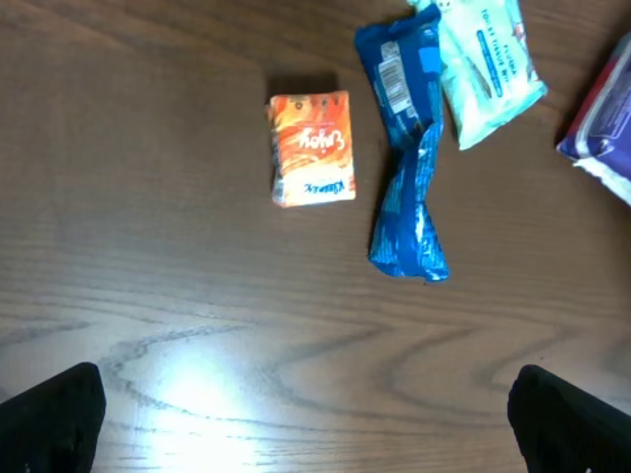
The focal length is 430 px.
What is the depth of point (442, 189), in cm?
34.6
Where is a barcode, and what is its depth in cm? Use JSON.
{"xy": [393, 76], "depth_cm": 29.1}
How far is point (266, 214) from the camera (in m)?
0.31
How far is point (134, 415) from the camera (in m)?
0.30
